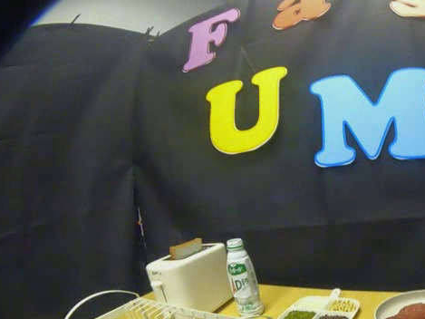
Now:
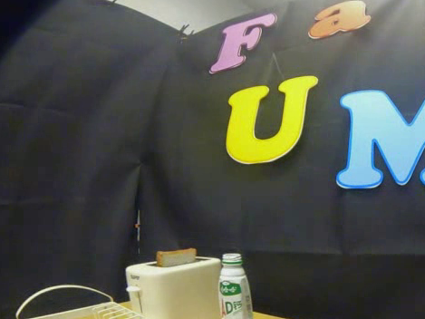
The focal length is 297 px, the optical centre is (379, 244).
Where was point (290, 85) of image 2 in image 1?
[262, 77]
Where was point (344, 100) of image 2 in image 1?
[314, 87]
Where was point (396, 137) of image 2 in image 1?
[364, 117]
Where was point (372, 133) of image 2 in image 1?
[342, 115]
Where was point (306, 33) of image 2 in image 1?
[271, 25]
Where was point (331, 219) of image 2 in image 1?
[314, 195]
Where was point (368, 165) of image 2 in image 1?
[341, 144]
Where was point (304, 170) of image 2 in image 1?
[285, 154]
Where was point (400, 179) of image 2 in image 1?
[372, 154]
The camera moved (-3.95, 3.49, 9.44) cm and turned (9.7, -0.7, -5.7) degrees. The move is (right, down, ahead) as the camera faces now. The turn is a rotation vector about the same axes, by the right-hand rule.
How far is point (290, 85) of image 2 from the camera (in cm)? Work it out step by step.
Match in image 1: (262, 77)
Lens distortion: too large to triangulate
Estimated depth ≈ 69.3 cm
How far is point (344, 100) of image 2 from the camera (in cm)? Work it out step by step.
Match in image 1: (314, 87)
Lens distortion: too large to triangulate
Estimated depth ≈ 66.7 cm
